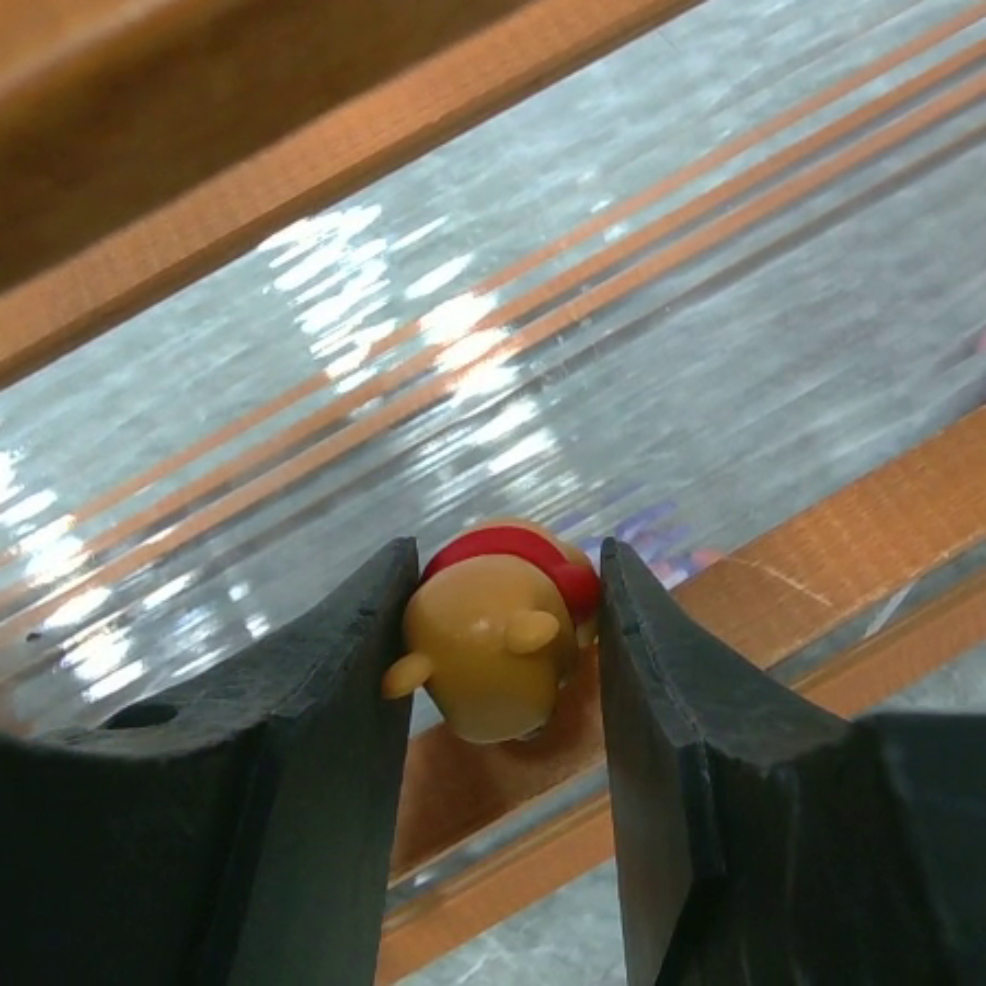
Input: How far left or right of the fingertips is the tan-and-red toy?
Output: left by 2 millimetres
